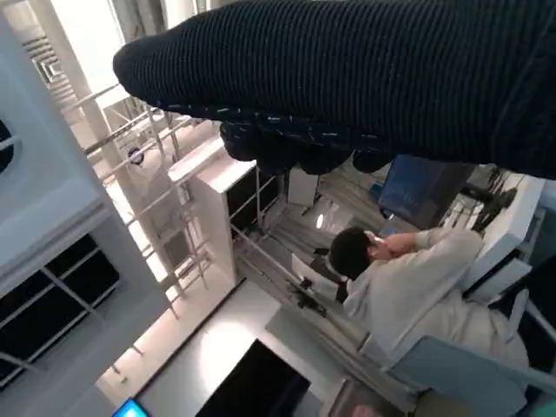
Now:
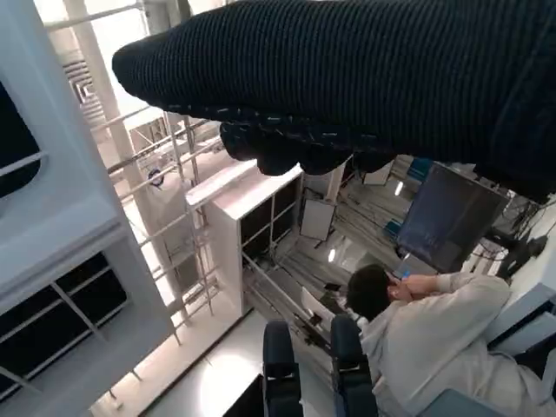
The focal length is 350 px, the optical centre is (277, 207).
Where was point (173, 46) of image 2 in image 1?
on the gripper
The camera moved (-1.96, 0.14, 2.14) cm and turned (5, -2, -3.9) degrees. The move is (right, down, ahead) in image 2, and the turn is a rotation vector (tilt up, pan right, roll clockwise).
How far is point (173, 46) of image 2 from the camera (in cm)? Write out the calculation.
Same point in image 1: it moves with the camera, so can't triangulate
Estimated depth ≈ 8.1 cm
